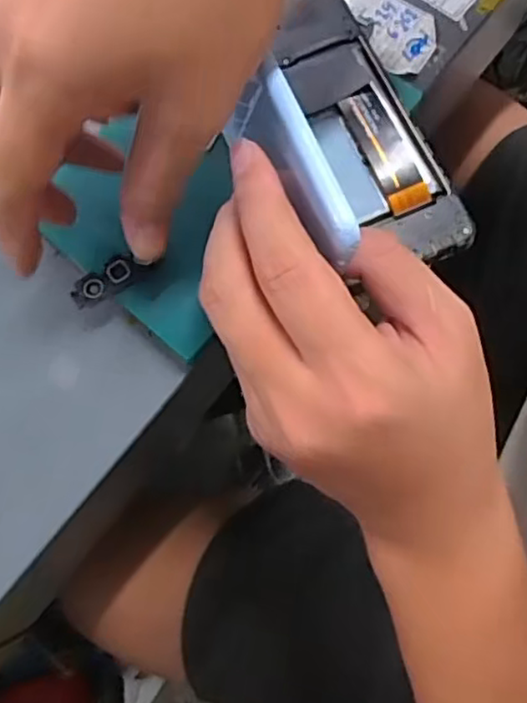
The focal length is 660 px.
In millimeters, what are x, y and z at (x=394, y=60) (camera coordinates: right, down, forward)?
(66, -147, 321)

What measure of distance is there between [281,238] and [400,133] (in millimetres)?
106

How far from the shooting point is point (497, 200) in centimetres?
57.4

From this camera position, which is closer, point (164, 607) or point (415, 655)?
point (415, 655)

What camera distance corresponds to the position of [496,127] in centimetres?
61.0

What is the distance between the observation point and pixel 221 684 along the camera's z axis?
513 millimetres

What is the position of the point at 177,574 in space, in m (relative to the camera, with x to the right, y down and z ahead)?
(-0.067, 0.170, 0.537)

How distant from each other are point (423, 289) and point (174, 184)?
9.7 cm

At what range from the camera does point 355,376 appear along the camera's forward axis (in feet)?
0.68

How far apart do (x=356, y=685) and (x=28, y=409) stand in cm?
36.3

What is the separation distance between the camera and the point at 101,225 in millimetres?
291

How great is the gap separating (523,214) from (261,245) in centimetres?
42.8

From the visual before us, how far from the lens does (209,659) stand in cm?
51.7

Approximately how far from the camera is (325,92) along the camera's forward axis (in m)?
0.29

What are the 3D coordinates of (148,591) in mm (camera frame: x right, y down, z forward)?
(-88, 179, 526)

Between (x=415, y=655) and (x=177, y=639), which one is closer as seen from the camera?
(x=415, y=655)

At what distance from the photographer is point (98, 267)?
28.8 cm

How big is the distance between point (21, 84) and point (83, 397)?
14.7 cm

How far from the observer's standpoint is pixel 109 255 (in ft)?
0.95

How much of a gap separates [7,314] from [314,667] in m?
0.37
